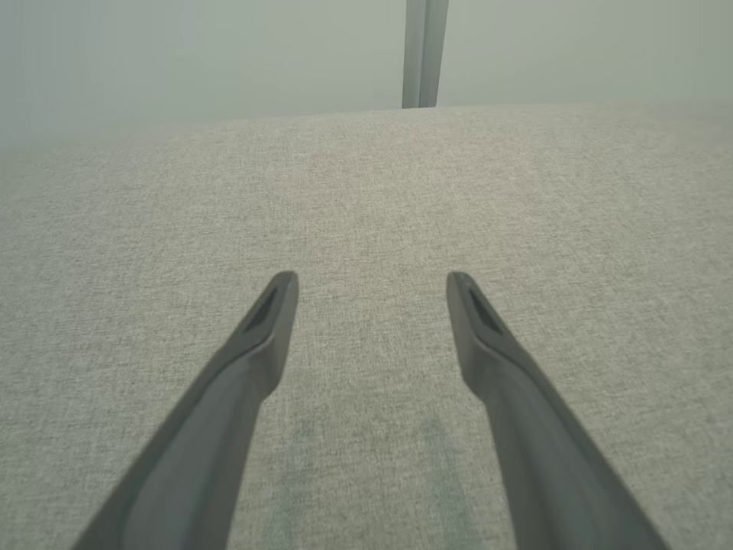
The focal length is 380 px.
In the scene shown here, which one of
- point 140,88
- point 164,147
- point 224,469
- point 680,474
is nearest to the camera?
point 224,469

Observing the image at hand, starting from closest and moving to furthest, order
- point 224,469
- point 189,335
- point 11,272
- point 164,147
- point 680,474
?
point 224,469, point 680,474, point 189,335, point 11,272, point 164,147

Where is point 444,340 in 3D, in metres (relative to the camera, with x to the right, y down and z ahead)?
(0.035, 0.029, 0.167)

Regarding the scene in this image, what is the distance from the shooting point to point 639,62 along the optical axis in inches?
26.92

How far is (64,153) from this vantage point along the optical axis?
0.312 metres

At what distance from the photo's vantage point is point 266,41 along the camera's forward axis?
0.569m

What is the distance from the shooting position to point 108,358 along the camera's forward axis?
6.34 inches

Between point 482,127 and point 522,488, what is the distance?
31.6 centimetres

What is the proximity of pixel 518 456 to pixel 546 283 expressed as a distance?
14.1cm

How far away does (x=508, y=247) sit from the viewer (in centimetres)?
20.6

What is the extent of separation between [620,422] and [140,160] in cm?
34.9

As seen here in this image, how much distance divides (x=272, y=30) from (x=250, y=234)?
0.504 meters

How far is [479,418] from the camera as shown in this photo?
0.145 metres

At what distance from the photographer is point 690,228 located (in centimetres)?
21.7

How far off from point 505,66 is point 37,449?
31.07 inches

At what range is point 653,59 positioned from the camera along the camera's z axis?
68.4 centimetres

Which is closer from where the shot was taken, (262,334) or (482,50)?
(262,334)

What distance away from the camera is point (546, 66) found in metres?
0.670

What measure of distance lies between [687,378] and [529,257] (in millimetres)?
85

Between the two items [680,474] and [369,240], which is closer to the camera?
[680,474]

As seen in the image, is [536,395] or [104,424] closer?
[536,395]

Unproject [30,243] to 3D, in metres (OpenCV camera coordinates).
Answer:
(-0.205, -0.019, 0.216)

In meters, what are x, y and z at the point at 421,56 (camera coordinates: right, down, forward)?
(0.095, -0.379, 0.627)
